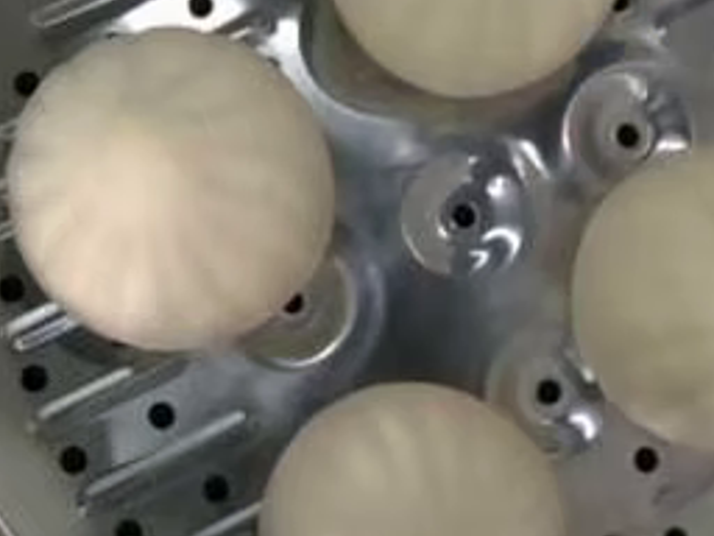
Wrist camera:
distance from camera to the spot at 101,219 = 19.6 cm
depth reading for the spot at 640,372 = 21.5 cm
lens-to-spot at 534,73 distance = 23.2 cm
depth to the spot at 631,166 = 24.9 cm
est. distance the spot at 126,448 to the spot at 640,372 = 13.0 cm
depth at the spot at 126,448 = 23.5 cm
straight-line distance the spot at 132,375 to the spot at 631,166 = 14.4 cm
